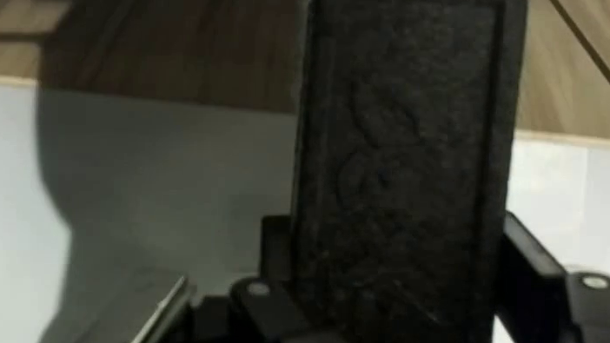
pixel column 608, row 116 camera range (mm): 490
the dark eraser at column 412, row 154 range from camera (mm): 149
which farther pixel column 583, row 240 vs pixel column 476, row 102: pixel column 583, row 240
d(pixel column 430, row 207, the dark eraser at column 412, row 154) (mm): 13
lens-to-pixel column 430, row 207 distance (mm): 148
